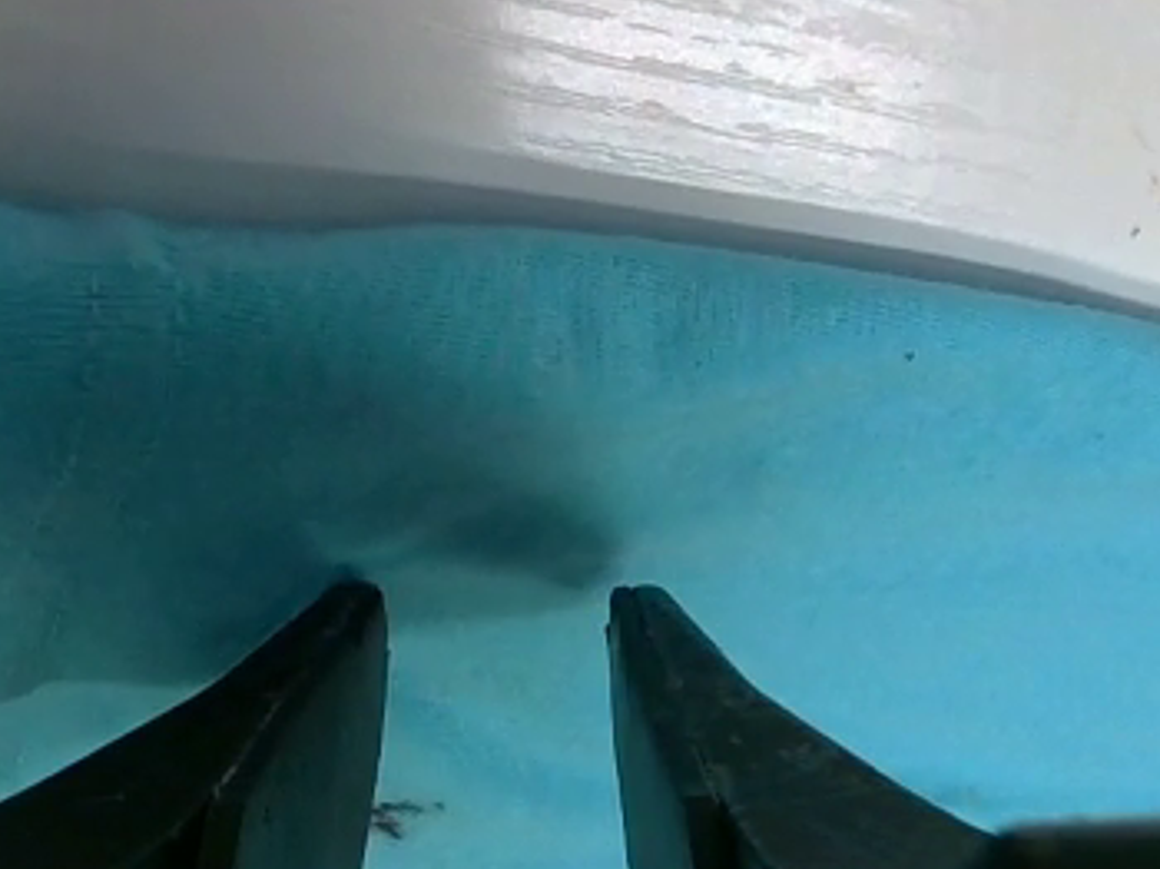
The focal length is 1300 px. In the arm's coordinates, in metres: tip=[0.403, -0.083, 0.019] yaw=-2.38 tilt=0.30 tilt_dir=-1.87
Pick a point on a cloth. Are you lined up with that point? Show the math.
Cloth: pixel (1072, 558)
Where the gripper would land: (479, 573)
Gap right in the image ≈ 0.082 m
Gap up in the image ≈ -0.017 m
Image right, in the arm's axes = (cos(yaw), sin(yaw)) = (cos(-2.38), sin(-2.38)) = (-0.724, -0.690)
Image up, in the arm's axes = (-sin(yaw), cos(yaw)) = (0.690, -0.724)
Move = gap right × image right + gap up × image up = 0.082 × (-0.724, -0.690) + (-0.017) × (0.690, -0.724) = (-0.071, -0.044) m
Goal = tip + move = (0.403, -0.083) + (-0.071, -0.044) = (0.332, -0.127) m
Distance to move = √((-0.071)² + (-0.044)²) = 0.084 m
Lined up (within 0.02 m)? 0.084 ≥ 0.02, so no
